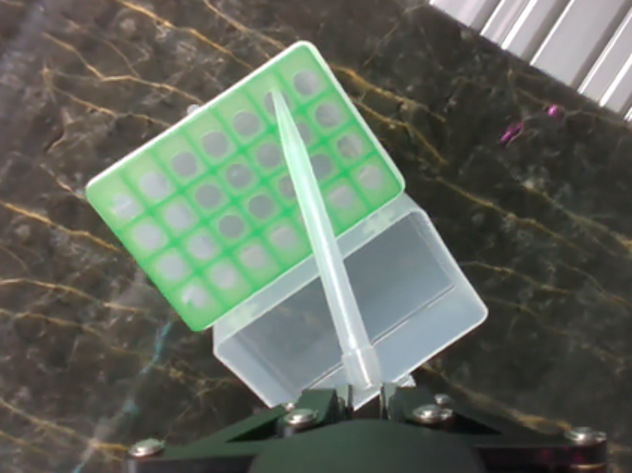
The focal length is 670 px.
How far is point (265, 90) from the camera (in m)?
0.306
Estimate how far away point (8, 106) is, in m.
0.421
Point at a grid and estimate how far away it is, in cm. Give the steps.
Pixel: (191, 200)
Endpoints: (138, 261), (355, 111)
Apparent size = sqrt((355 - 138)^2 + (261 - 111)^2) = 264 px
Actual size ≈ 12.2 cm
Distance = focal length * actual size / apparent size = 670 * 12.2 / 264 = 31.0 cm
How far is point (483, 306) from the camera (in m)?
0.446
